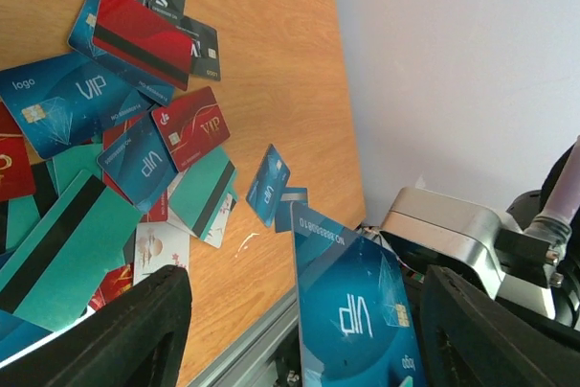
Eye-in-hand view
Which way does the teal VIP card seen at x=196, y=199 travel if it's shoved outward, away from the photo's middle, right or left?
Answer:
Left.
I want a half-size crop that includes the teal credit card seen at x=50, y=279. Which half do I discard, right or left?
Answer:
Right.
Suppose a pointer is wrongly resting on the teal VIP card seen at x=196, y=199 instead of the teal credit card seen at x=50, y=279. To fix it, should it slide right or left in the picture?
Answer:
Left.
If the photo were flipped upside down, which of the teal VIP card seen at x=196, y=199 or the teal credit card seen at x=50, y=279 would end up nearer the bottom edge?
Answer:
The teal VIP card.
